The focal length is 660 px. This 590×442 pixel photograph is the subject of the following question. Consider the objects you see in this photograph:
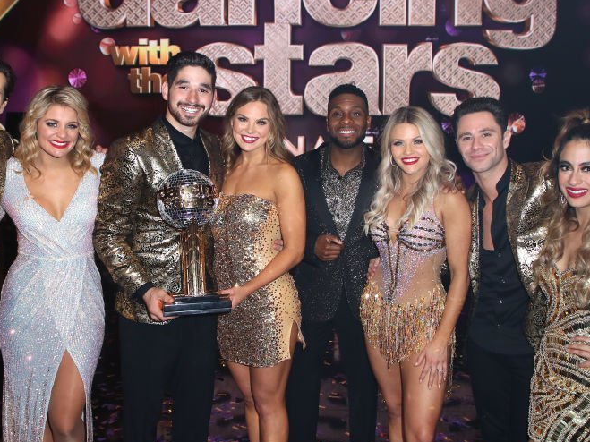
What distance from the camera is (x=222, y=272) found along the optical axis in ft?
8.83

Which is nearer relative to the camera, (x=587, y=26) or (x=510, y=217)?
(x=510, y=217)

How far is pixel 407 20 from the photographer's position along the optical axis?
7085 mm

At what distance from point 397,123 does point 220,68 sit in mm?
4767

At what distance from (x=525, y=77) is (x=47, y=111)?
5.99 meters

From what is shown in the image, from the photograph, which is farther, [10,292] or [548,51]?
[548,51]

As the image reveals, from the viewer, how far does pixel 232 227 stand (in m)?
2.66

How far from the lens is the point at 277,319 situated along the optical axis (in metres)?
2.68

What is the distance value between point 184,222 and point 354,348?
1144mm

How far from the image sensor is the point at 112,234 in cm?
252

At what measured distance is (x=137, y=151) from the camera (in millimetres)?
2567

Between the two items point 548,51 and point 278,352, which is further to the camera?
point 548,51

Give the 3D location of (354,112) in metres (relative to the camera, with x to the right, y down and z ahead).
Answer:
(0.30, -0.55, 3.37)

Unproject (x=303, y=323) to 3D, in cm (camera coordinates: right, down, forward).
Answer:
(4, 48, 316)

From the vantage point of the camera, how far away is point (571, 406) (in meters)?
2.09

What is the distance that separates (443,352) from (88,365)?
133 centimetres

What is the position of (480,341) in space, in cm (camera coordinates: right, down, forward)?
(69, 45, 255)

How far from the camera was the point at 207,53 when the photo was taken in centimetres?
709

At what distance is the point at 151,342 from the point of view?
8.53ft

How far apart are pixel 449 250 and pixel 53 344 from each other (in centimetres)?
152

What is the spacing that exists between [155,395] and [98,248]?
2.06 ft
